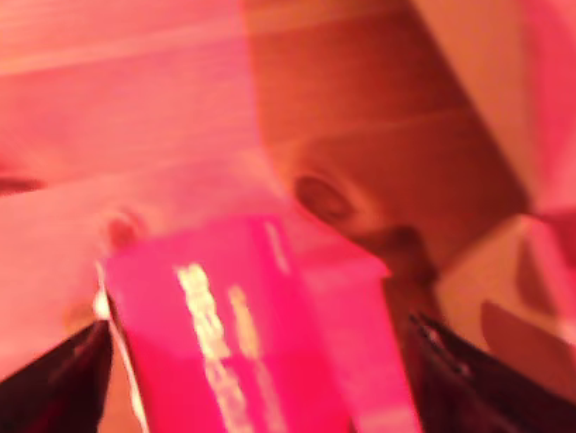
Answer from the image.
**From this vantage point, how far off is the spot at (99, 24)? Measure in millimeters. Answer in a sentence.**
The spot at (99, 24) sits about 231 mm away.

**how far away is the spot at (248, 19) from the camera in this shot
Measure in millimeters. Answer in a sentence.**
It's 241 mm away.

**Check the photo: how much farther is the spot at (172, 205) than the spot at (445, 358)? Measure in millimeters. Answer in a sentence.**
It's 100 mm farther away.

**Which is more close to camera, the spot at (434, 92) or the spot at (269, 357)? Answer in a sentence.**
The spot at (269, 357) is nearer.

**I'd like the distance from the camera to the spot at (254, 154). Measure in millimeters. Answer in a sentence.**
The depth is 220 mm.

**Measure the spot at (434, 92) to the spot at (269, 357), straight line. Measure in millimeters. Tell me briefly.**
~152 mm

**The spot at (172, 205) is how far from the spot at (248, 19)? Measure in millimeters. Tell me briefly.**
Looks like 82 mm.

